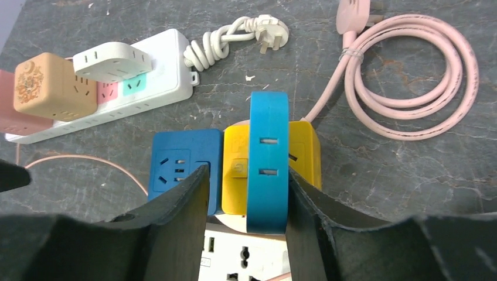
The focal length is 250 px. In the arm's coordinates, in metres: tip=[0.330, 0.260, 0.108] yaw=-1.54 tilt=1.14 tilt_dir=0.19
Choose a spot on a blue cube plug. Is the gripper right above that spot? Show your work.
Blue cube plug: pixel (185, 149)
Spot straight below the gripper: (251, 171)
Error right in the image ≈ -0.049 m
Error up in the image ≈ 0.018 m
Image right, in the arm's axes = (cos(yaw), sin(yaw)) = (cos(-1.54), sin(-1.54)) = (0.031, -1.000)
Image up, in the arm's axes = (-sin(yaw), cos(yaw)) = (1.000, 0.031)
Move = error right · image right + error up · image up = -0.049 · (0.031, -1.000) + 0.018 · (1.000, 0.031) = (0.016, 0.050) m
New position = tip + move = (0.330, 0.260) + (0.016, 0.050) = (0.346, 0.310) m
Length of the move = √(0.016² + 0.050²) = 0.052 m
Lined up (within 0.02 m)? 0.052 ≥ 0.02, so no
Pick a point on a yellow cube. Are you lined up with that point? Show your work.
Yellow cube: pixel (304, 156)
Spot straight below the gripper: (251, 171)
Error right in the image ≈ 0.033 m
Error up in the image ≈ 0.008 m
Image right, in the arm's axes = (cos(yaw), sin(yaw)) = (cos(-1.54), sin(-1.54)) = (0.031, -1.000)
Image up, in the arm's axes = (-sin(yaw), cos(yaw)) = (1.000, 0.031)
Move = error right · image right + error up · image up = 0.033 · (0.031, -1.000) + 0.008 · (1.000, 0.031) = (0.009, -0.033) m
New position = tip + move = (0.330, 0.260) + (0.009, -0.033) = (0.339, 0.227) m
Length of the move = √(0.009² + (-0.033)²) = 0.034 m
Lined up (within 0.02 m)? 0.034 ≥ 0.02, so no
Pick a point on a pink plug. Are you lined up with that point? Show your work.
Pink plug: pixel (354, 19)
Spot straight below the gripper: (251, 171)
Error right in the image ≈ 0.076 m
Error up in the image ≈ 0.134 m
Image right, in the arm's axes = (cos(yaw), sin(yaw)) = (cos(-1.54), sin(-1.54)) = (0.031, -1.000)
Image up, in the arm's axes = (-sin(yaw), cos(yaw)) = (1.000, 0.031)
Move = error right · image right + error up · image up = 0.076 · (0.031, -1.000) + 0.134 · (1.000, 0.031) = (0.136, -0.072) m
New position = tip + move = (0.330, 0.260) + (0.136, -0.072) = (0.466, 0.188) m
Length of the move = √(0.136² + (-0.072)²) = 0.154 m
Lined up (within 0.02 m)? 0.154 ≥ 0.02, so no
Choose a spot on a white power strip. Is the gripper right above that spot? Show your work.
White power strip: pixel (159, 88)
Spot straight below the gripper: (251, 171)
Error right in the image ≈ -0.123 m
Error up in the image ≈ 0.101 m
Image right, in the arm's axes = (cos(yaw), sin(yaw)) = (cos(-1.54), sin(-1.54)) = (0.031, -1.000)
Image up, in the arm's axes = (-sin(yaw), cos(yaw)) = (1.000, 0.031)
Move = error right · image right + error up · image up = -0.123 · (0.031, -1.000) + 0.101 · (1.000, 0.031) = (0.097, 0.126) m
New position = tip + move = (0.330, 0.260) + (0.097, 0.126) = (0.427, 0.386) m
Length of the move = √(0.097² + 0.126²) = 0.159 m
Lined up (within 0.02 m)? 0.159 ≥ 0.02, so no
